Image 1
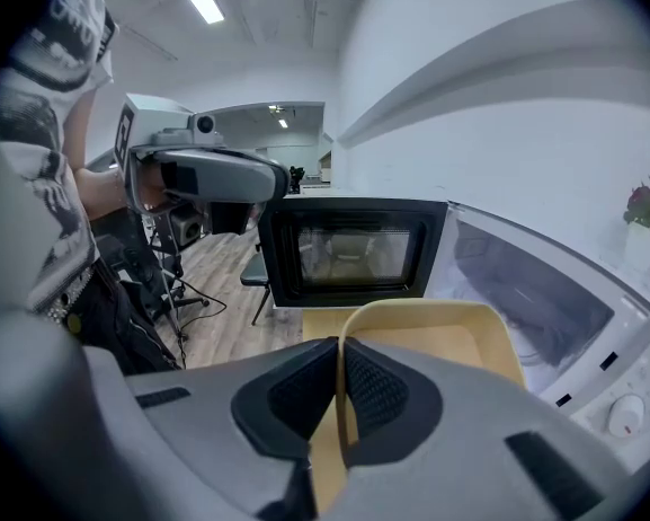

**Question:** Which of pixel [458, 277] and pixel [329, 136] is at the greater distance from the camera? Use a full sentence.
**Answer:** When pixel [458, 277] and pixel [329, 136] are compared by camera distance, the farther is pixel [329, 136].

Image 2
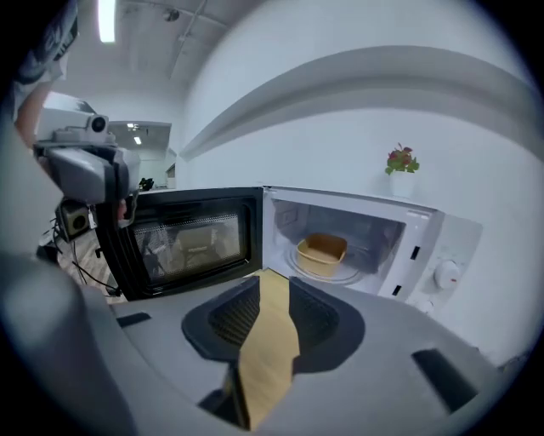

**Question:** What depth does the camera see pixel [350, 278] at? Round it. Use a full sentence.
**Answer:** The estimated depth of pixel [350, 278] from the camera is 1 ft.

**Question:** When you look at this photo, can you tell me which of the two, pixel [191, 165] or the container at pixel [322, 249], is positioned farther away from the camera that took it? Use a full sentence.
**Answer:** When pixel [191, 165] and the container at pixel [322, 249] are compared by camera distance, the farther is pixel [191, 165].

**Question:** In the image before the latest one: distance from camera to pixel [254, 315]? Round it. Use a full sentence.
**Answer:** The distance between the lens and pixel [254, 315] is 4 ft.

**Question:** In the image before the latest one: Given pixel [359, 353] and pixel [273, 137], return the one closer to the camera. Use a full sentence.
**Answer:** Pixel [359, 353] and pixel [273, 137] differ in depth, and the closer of them is pixel [359, 353].

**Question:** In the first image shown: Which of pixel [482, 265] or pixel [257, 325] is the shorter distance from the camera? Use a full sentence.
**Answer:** In the depth comparison of pixel [482, 265] and pixel [257, 325], the closer one is pixel [482, 265].

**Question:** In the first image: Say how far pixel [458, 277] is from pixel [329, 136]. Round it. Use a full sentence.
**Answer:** The straight-line distance between pixel [458, 277] and pixel [329, 136] is 10 ft.

